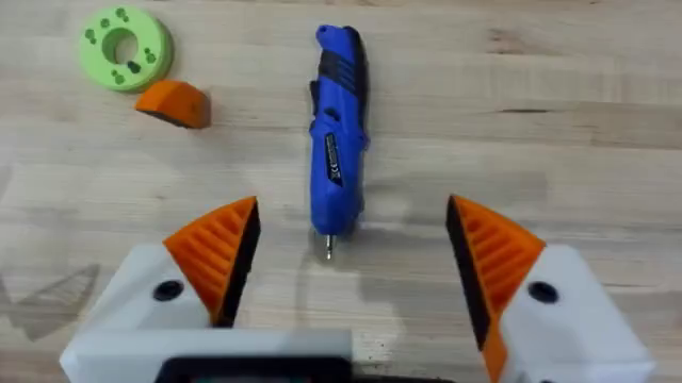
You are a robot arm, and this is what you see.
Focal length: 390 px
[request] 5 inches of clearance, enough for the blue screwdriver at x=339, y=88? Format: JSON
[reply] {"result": true}
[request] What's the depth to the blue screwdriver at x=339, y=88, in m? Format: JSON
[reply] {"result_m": 0.368}
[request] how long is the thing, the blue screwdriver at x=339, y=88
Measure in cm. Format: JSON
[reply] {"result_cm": 19.7}
